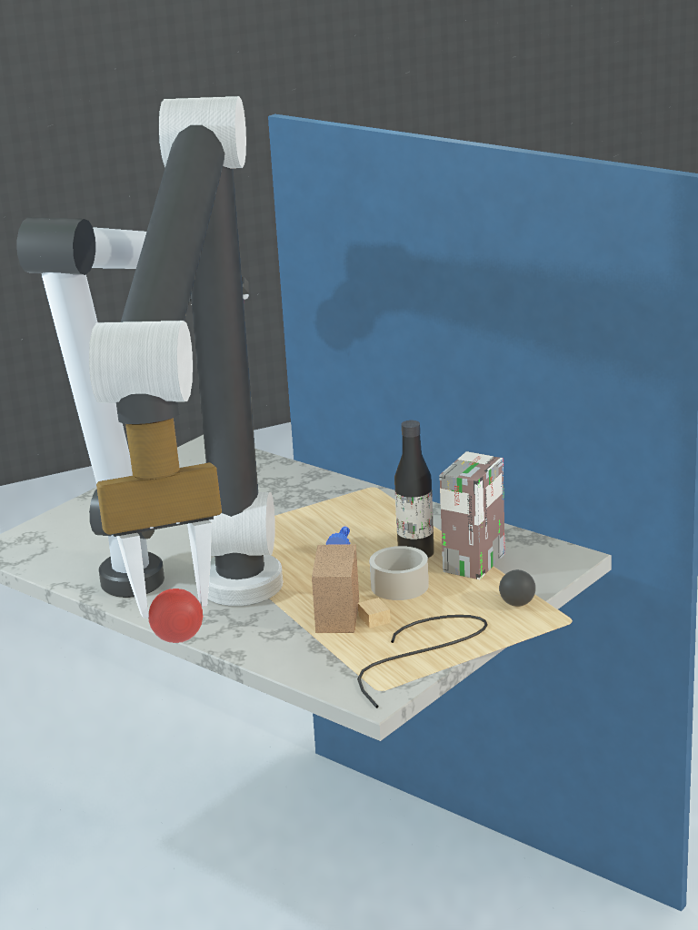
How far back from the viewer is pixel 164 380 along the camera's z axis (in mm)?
2080

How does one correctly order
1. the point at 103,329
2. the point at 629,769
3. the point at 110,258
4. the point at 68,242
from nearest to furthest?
the point at 103,329
the point at 68,242
the point at 110,258
the point at 629,769

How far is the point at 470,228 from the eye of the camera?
10.025 ft

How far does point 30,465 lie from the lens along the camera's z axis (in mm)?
5312

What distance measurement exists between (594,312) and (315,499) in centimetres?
58.7

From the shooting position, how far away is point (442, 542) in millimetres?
2734

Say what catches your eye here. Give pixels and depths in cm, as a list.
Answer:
- box [472,515]: 268.4 cm

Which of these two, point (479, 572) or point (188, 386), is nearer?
point (188, 386)

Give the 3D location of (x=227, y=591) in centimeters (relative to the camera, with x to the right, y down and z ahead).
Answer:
(-19.0, 19.8, 267.9)

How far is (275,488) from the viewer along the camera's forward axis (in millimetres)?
3082

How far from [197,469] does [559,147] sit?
3764 millimetres

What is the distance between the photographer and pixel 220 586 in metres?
2.684

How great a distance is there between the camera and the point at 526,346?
3.069 m

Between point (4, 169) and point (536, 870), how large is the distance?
2.626 m

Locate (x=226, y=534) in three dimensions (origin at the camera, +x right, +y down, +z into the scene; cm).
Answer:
(-19.0, 10.8, 265.4)

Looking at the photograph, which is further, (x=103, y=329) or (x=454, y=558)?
(x=454, y=558)

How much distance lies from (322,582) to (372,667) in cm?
15.3

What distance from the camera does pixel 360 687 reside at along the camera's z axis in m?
2.449
